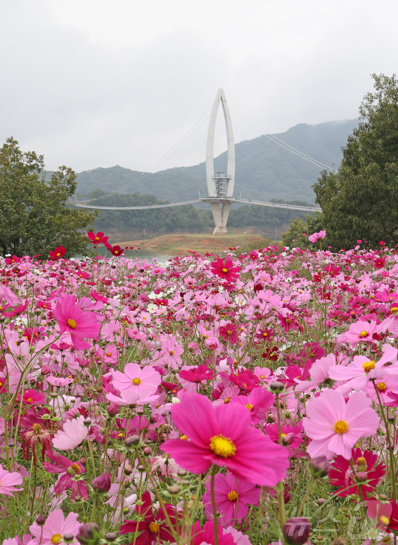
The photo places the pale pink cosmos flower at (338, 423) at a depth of 39 cm.
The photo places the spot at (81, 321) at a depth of 40 cm.
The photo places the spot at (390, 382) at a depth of 40 cm.
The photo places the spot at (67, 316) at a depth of 40 cm.
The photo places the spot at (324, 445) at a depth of 39 cm.
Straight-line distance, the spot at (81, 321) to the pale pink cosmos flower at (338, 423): 26 cm.
